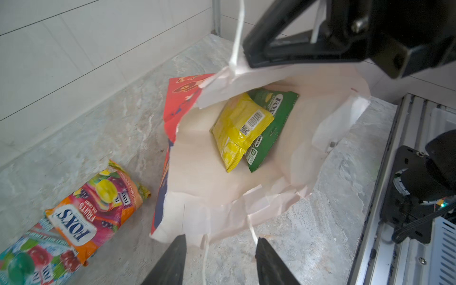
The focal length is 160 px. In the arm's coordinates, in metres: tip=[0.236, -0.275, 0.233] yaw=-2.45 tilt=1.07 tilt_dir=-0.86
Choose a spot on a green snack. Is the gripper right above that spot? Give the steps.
Green snack: at (277, 114)
Spot straight below the gripper: (222, 260)
Gap right in the image ≈ 0.079 m
Gap up in the image ≈ 0.152 m
Image right, in the arm's axes = (cos(yaw), sin(yaw)) = (cos(-2.45), sin(-2.45)) = (-0.770, -0.638)
Image up, in the arm's axes = (-sin(yaw), cos(yaw)) = (0.638, -0.770)
Move = gap right × image right + gap up × image up = 0.079 × (-0.770, -0.638) + 0.152 × (0.638, -0.770) = (0.036, -0.167) m
Goal = tip + move = (0.236, -0.275) + (0.036, -0.167) = (0.272, -0.442) m
Length of the move = √(0.036² + (-0.167)²) = 0.171 m
Lined up (within 0.02 m)? 0.171 ≥ 0.02, so no
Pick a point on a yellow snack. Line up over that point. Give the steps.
Yellow snack: at (240, 128)
Spot straight below the gripper: (222, 260)
Gap right in the image ≈ 0.031 m
Gap up in the image ≈ 0.156 m
Image right, in the arm's axes = (cos(yaw), sin(yaw)) = (cos(-2.45), sin(-2.45)) = (-0.770, -0.638)
Image up, in the arm's axes = (-sin(yaw), cos(yaw)) = (0.638, -0.770)
Move = gap right × image right + gap up × image up = 0.031 × (-0.770, -0.638) + 0.156 × (0.638, -0.770) = (0.076, -0.140) m
Goal = tip + move = (0.236, -0.275) + (0.076, -0.140) = (0.312, -0.415) m
Length of the move = √(0.076² + (-0.140)²) = 0.159 m
Lined up already (within 0.02 m)? 0.159 ≥ 0.02, so no
